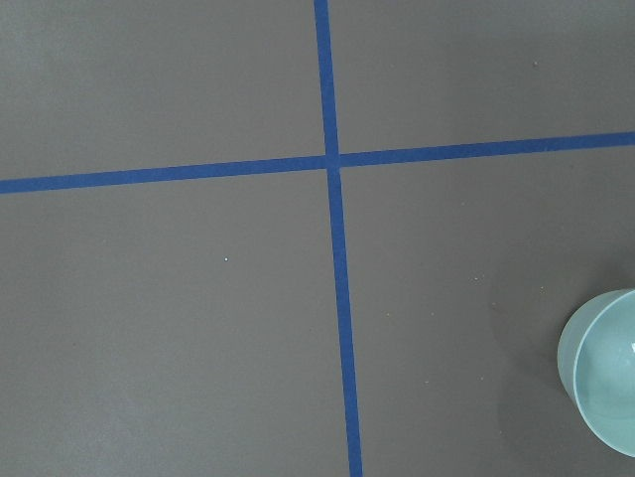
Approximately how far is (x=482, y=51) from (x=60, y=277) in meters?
0.37

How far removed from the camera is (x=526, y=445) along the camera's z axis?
1.190ft

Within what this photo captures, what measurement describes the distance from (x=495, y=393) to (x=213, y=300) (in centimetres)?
23.2

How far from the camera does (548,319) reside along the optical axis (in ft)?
1.17

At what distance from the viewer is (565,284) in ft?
1.17

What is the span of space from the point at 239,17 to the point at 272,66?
43mm

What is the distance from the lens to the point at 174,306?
35.9 cm

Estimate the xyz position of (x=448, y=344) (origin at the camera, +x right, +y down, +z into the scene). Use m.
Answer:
(0.102, 0.081, 0.359)

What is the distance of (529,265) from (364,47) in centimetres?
20.9

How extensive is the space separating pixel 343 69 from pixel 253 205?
12.3 cm

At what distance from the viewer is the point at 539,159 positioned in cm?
35.0

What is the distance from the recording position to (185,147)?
1.154 feet

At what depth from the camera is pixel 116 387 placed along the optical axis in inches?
14.27

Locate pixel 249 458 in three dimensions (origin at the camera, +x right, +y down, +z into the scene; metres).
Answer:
(-0.054, 0.173, 0.365)

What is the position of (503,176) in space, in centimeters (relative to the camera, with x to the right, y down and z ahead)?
(14.2, -4.9, 35.1)

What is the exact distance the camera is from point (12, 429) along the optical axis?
365mm

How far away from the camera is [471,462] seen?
364mm

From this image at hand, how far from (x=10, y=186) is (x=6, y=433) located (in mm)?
197
